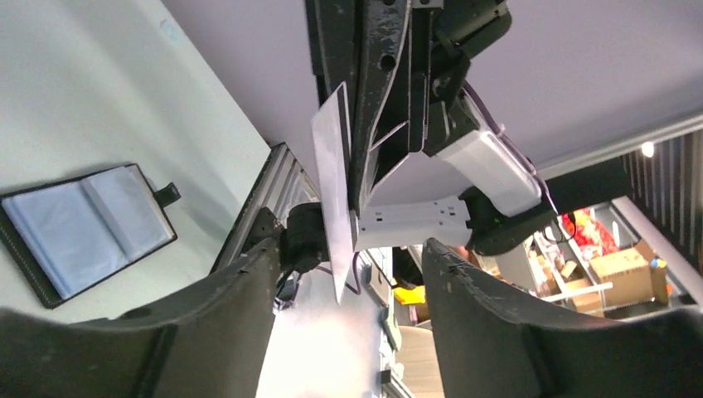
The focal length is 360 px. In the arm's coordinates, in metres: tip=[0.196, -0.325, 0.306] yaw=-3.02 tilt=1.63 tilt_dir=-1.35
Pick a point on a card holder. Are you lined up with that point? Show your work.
Card holder: pixel (84, 224)
Where the gripper would land if lowered straight down: left of the image
Gap right in the image ≈ -0.010 m, ignoring height (the point only appears right of the landing spot because of the viewpoint)
Gap up in the image ≈ 0.138 m
Image right, in the arm's axes = (cos(yaw), sin(yaw)) = (cos(-3.02), sin(-3.02)) = (-0.993, -0.121)
Image up, in the arm's axes = (-sin(yaw), cos(yaw)) = (0.121, -0.993)
Move = gap right × image right + gap up × image up = -0.010 × (-0.993, -0.121) + 0.138 × (0.121, -0.993) = (0.027, -0.136) m
Goal = tip + move = (0.196, -0.325) + (0.027, -0.136) = (0.223, -0.461) m
Length of the move = √(0.027² + (-0.136)²) = 0.139 m
Lined up (within 0.02 m)? 0.139 ≥ 0.02, so no
